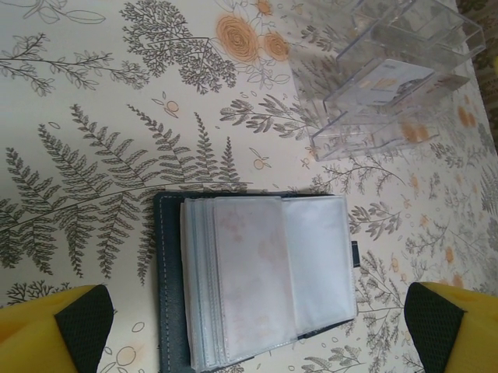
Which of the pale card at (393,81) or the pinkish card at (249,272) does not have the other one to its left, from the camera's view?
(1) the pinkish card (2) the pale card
1
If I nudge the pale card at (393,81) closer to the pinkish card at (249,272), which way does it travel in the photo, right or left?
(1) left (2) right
1
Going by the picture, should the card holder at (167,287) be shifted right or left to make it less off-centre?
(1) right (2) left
1
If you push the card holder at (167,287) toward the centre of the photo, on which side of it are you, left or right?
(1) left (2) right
1
